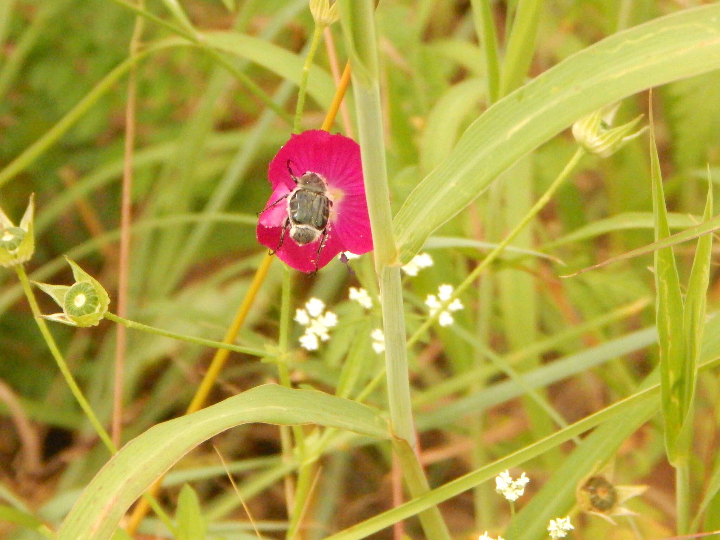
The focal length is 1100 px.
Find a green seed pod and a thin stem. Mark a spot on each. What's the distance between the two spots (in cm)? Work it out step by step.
Green seed pod: pixel (78, 299), depth ≈ 16.3 cm
Thin stem: pixel (235, 324), depth ≈ 20.6 cm
Gap in the image plane ≈ 1.9 cm
Depth gap = 20.6 − 16.3 = 4.3 cm
Total distance = √(gap in the image plane² + depth gap²) = √(1.9² + 4.3²) = 4.7 cm
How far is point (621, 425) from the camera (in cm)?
18.6
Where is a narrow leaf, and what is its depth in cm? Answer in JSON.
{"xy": [667, 315], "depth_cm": 16.9}
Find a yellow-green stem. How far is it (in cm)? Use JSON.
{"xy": [62, 362], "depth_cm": 17.7}
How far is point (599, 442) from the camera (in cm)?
18.7
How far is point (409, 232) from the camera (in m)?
0.156
